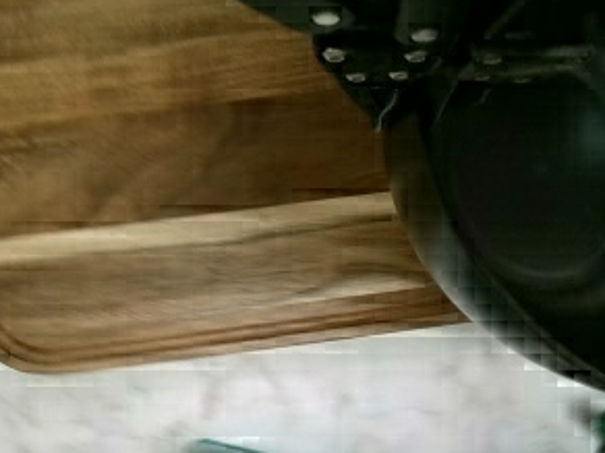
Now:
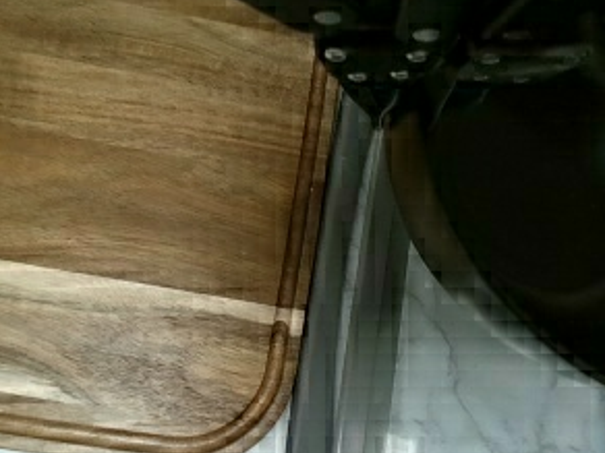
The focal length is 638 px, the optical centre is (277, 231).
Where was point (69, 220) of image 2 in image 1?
[366, 153]
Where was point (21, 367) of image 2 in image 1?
[373, 273]
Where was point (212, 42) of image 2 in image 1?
out of view
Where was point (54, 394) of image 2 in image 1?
[403, 285]
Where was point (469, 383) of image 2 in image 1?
out of view
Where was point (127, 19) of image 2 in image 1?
out of view
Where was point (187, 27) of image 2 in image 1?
out of view
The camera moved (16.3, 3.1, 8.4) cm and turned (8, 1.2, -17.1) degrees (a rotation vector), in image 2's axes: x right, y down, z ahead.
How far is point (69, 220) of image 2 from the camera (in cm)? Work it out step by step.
In image 1: (366, 153)
Lens distortion: small
With the camera's turn undone = (366, 153) rotated by (-8, -1.2, 17.1) degrees = (358, 269)
Parallax in x = 358 - 69 = 289 px
Pixels from centre = 358 - 277 = 81 px
Depth = (focal length * move right - pixels from centre * move ahead) / parallax = (638 * 16.3 - 81 * 8.4) / 289 = (10399.4 - 680.4) / 289 = 9719 / 289 = 33.6 cm
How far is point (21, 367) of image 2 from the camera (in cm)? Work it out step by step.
In image 1: (373, 273)
Lens distortion: small
With the camera's turn undone = (373, 273) rotated by (-8, -1.2, 17.1) degrees = (331, 388)
Parallax in x = 331 - 21 = 310 px
Pixels from centre = 331 - 277 = 54 px
Depth = (focal length * move right - pixels from centre * move ahead) / parallax = (638 * 16.3 - 54 * 8.4) / 310 = (10399.4 - 453.6) / 310 = 9945.8 / 310 = 32.1 cm
